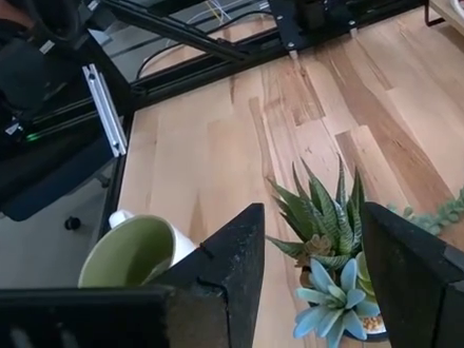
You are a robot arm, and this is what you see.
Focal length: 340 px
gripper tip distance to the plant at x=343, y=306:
14.7 centimetres
